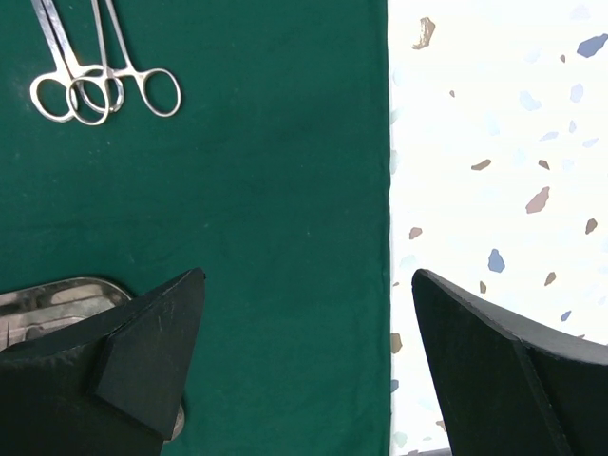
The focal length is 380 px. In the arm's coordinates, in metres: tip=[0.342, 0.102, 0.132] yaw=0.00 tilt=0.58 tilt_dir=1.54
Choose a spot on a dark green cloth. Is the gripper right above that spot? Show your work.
Dark green cloth: at (258, 187)
Where the gripper would land: (306, 210)
Gap right in the image ≈ -0.032 m
Gap up in the image ≈ 0.017 m
Image right, in the arm's axes = (cos(yaw), sin(yaw)) = (cos(0.00), sin(0.00)) = (1.000, 0.000)
Image up, in the arm's axes = (-sin(yaw), cos(yaw)) = (0.000, 1.000)
Move = gap right × image right + gap up × image up = -0.032 × (1.000, 0.000) + 0.017 × (0.000, 1.000) = (-0.032, 0.017) m
Goal = tip + move = (0.342, 0.102) + (-0.032, 0.017) = (0.310, 0.119) m
Length of the move = √((-0.032)² + 0.017²) = 0.036 m
Lined up (within 0.02 m)? 0.036 ≥ 0.02, so no
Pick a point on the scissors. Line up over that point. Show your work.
Scissors: at (108, 73)
Where the gripper would land: (306, 210)
Gap right in the image ≈ -0.121 m
Gap up in the image ≈ 0.089 m
Image right, in the arm's axes = (cos(yaw), sin(yaw)) = (cos(0.00), sin(0.00)) = (1.000, 0.000)
Image up, in the arm's axes = (-sin(yaw), cos(yaw)) = (0.000, 1.000)
Move = gap right × image right + gap up × image up = -0.121 × (1.000, 0.000) + 0.089 × (0.000, 1.000) = (-0.121, 0.089) m
Goal = tip + move = (0.342, 0.102) + (-0.121, 0.089) = (0.221, 0.191) m
Length of the move = √((-0.121)² + 0.089²) = 0.150 m
Lined up before the move (within 0.02 m)? 0.150 ≥ 0.02, so no
